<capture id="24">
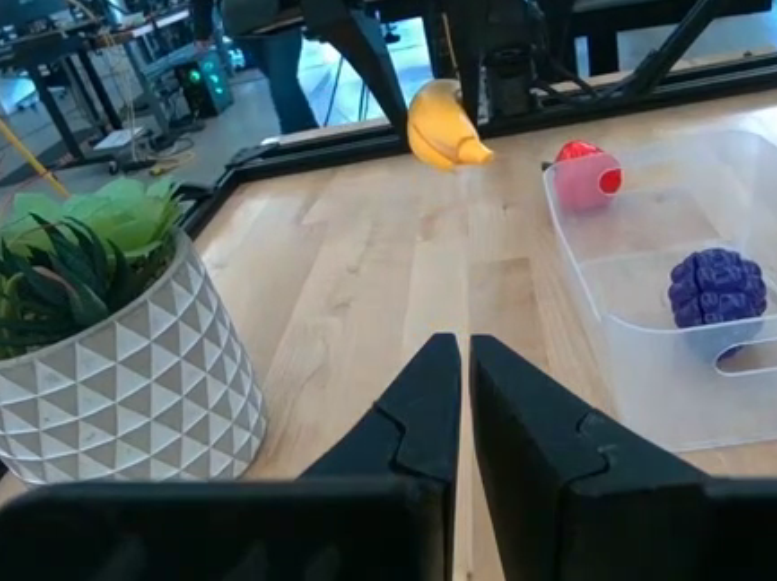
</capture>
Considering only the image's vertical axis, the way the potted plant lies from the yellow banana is down.
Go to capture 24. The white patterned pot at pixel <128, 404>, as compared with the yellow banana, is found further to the left in the image.
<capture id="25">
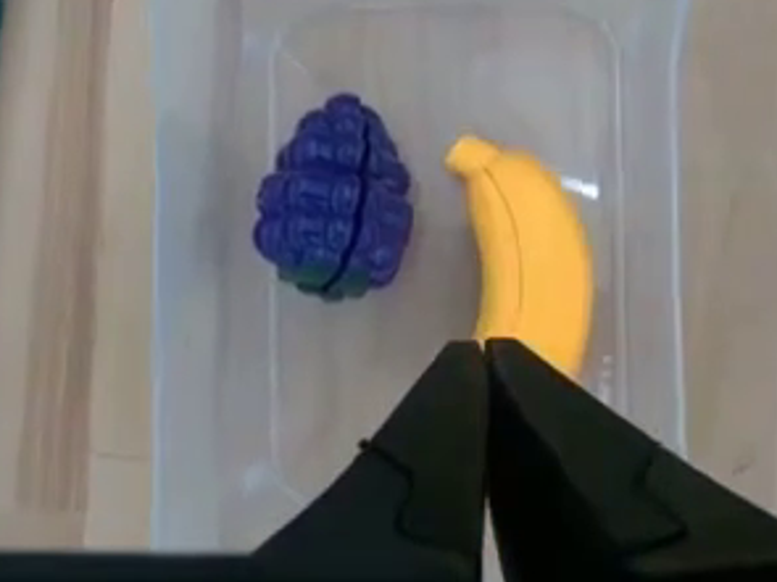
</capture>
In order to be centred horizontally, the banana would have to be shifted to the left.
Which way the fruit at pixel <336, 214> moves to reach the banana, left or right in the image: right.
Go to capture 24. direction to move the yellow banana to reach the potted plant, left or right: left
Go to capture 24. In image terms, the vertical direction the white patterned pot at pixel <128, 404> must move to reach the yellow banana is up.
